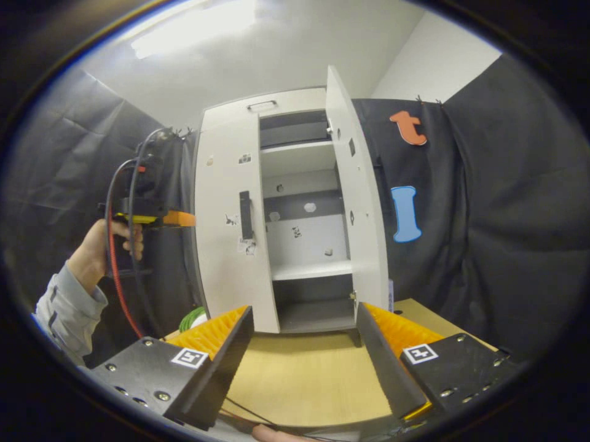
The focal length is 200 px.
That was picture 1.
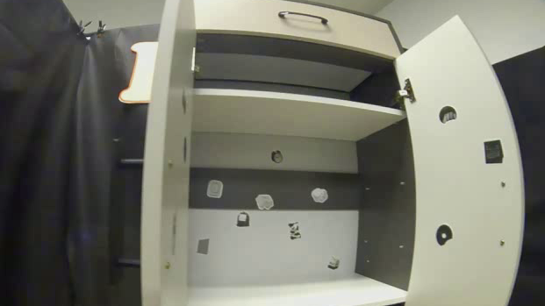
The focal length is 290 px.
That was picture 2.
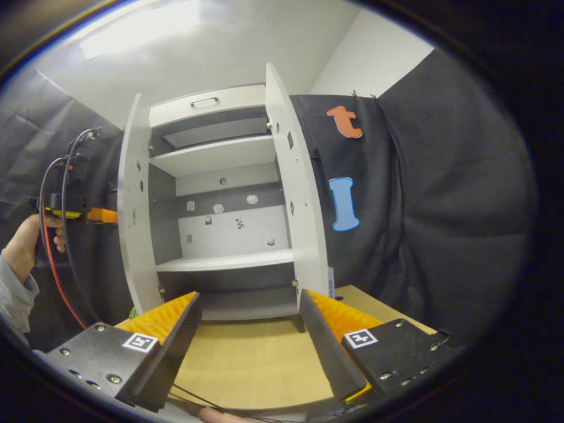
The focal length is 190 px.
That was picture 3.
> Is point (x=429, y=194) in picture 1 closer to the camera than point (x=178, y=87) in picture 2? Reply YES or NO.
NO
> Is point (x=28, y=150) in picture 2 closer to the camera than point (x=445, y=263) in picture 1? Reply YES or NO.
YES
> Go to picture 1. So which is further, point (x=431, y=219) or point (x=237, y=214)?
point (x=431, y=219)
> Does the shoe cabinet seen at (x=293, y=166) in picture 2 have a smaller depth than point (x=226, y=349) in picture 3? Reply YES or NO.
NO
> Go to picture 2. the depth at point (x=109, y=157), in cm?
81.9
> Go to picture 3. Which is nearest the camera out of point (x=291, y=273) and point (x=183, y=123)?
point (x=183, y=123)
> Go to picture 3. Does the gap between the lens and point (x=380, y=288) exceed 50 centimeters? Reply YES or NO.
YES
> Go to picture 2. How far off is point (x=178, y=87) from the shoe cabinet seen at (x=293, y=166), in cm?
59.6
